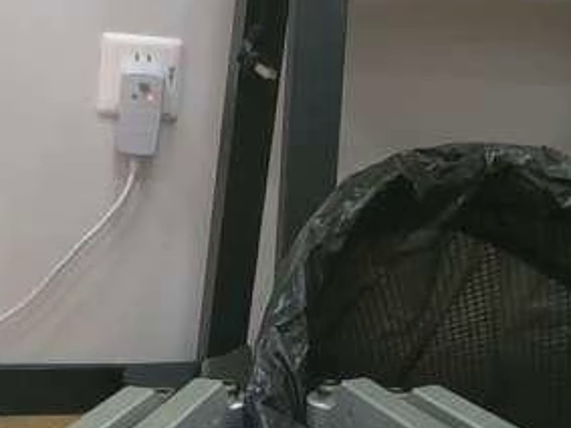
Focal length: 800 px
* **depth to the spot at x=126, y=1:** 799 mm
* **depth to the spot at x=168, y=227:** 883 mm
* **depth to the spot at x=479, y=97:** 948 mm
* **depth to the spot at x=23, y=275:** 850 mm
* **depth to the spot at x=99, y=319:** 890 mm
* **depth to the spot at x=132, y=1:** 802 mm
